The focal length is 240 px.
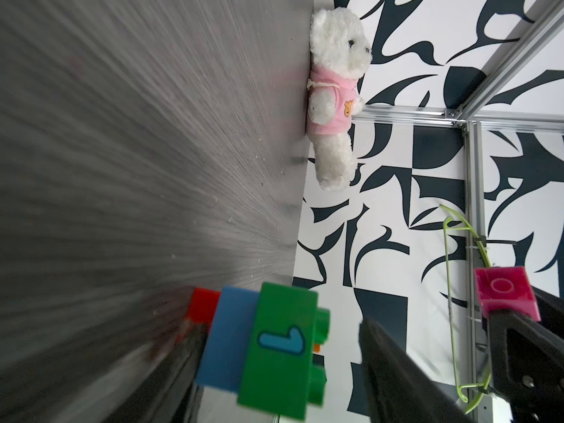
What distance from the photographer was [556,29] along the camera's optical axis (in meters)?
0.390

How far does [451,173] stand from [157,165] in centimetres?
74.4

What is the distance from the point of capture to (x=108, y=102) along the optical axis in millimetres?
56

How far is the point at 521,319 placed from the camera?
171 millimetres

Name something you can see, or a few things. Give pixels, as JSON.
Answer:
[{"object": "green brick", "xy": [281, 348]}]

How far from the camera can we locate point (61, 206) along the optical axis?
5.0cm

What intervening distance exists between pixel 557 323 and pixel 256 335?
256 mm

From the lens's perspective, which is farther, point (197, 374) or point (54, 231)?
point (197, 374)

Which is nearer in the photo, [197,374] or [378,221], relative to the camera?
[197,374]

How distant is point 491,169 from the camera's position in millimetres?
614

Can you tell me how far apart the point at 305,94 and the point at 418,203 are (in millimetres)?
416

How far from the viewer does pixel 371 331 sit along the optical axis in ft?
0.295

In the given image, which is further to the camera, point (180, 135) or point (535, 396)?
point (535, 396)

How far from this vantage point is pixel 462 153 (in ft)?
2.085

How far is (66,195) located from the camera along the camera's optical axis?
5.0cm

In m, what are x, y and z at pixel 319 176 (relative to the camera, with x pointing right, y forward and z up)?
(0.074, 0.469, 0.066)

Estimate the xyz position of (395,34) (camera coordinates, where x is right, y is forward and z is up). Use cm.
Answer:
(23.2, 47.3, 34.0)

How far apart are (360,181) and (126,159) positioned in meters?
0.655
